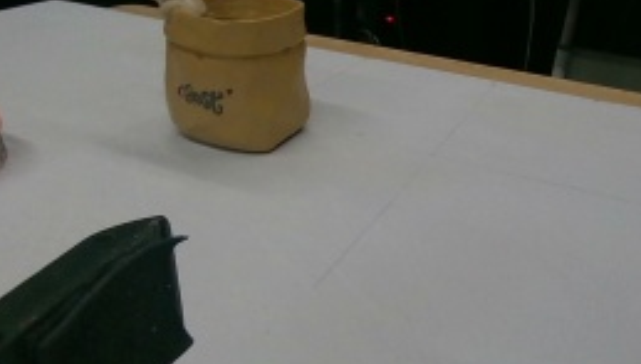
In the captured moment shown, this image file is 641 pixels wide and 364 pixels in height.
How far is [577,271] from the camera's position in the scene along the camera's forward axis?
0.729 feet

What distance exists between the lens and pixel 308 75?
0.444 metres

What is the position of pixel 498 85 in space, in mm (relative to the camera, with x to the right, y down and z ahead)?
(144, -78, 424)

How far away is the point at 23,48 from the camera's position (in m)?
0.496

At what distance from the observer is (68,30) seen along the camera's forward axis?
0.546 metres

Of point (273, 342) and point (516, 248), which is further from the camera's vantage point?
point (516, 248)

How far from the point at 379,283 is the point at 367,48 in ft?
1.318

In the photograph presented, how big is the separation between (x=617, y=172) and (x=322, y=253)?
7.35 inches

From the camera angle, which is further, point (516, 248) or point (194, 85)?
point (194, 85)

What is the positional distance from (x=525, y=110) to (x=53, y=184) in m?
0.302

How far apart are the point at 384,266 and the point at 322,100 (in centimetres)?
19.4

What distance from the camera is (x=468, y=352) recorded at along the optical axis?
0.612 ft

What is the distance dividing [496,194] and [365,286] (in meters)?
0.103

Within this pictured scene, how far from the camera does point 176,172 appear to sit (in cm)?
30.9

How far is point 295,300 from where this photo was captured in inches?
8.49

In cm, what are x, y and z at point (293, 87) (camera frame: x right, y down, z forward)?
(-1.4, -5.4, 32.3)

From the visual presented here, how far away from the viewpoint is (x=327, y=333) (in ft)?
0.652

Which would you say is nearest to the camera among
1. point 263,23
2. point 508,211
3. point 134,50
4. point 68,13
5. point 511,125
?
point 508,211

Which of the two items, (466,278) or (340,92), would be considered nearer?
(466,278)

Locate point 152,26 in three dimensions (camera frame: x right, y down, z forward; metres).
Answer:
(-0.159, -0.149, 0.559)

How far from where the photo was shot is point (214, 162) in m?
0.318

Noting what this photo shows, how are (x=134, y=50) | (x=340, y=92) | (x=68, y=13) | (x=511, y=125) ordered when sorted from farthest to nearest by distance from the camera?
(x=68, y=13) → (x=134, y=50) → (x=340, y=92) → (x=511, y=125)

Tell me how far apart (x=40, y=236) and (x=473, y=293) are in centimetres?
19.5
